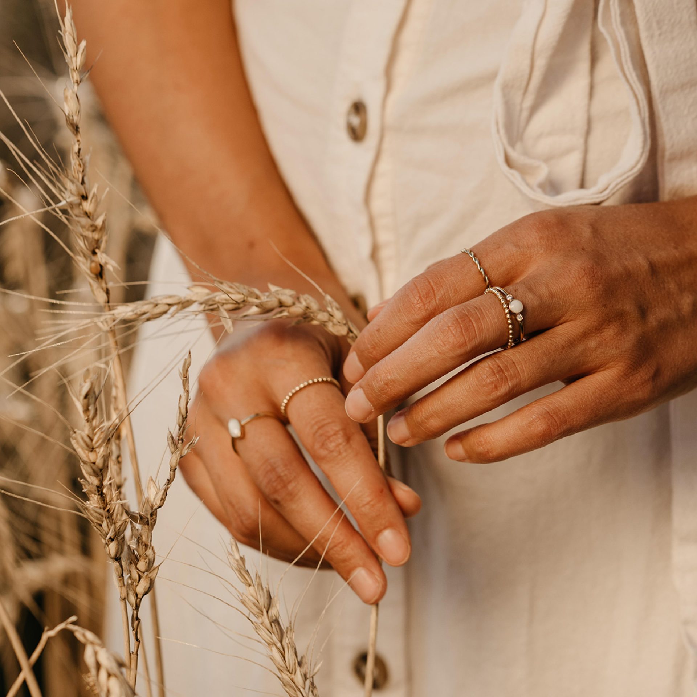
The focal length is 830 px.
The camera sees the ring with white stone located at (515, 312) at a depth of 24.3 cm.
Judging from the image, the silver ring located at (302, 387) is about 2.0 cm long.
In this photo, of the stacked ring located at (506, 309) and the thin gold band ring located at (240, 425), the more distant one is the thin gold band ring.
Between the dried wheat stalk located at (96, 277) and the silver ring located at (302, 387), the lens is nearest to the dried wheat stalk.
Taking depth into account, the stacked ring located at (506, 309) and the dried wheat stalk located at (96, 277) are 11.8 cm apart.
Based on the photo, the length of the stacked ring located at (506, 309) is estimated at 1.8 cm.
